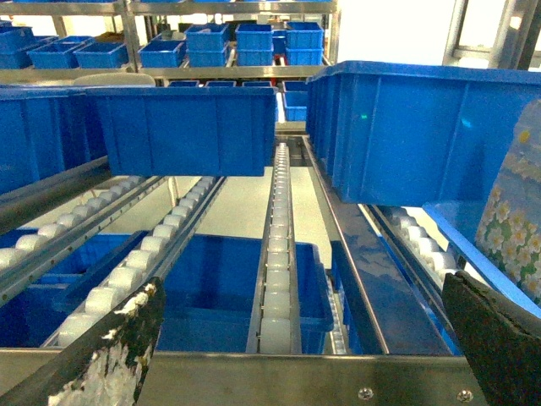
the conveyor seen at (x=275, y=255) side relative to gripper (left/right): left
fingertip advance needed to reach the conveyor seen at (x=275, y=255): 8.7 in
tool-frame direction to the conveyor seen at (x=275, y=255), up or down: down
